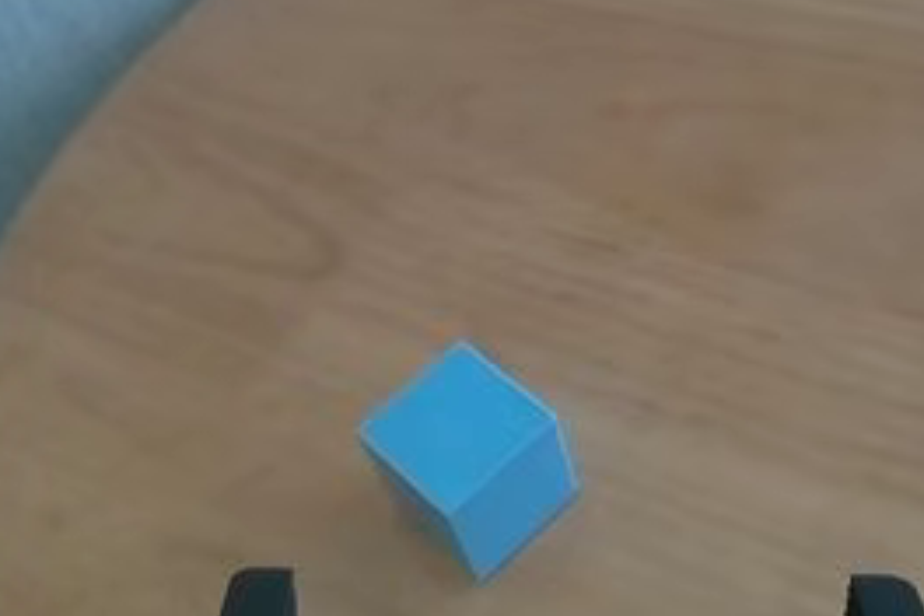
Q1. Is the free blue cube more than 0.7 in in width? Return JSON.
A1. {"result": true}

Q2. Depth to the free blue cube, please. Report lengths in inches. Return JSON.
A2. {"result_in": 10.8}

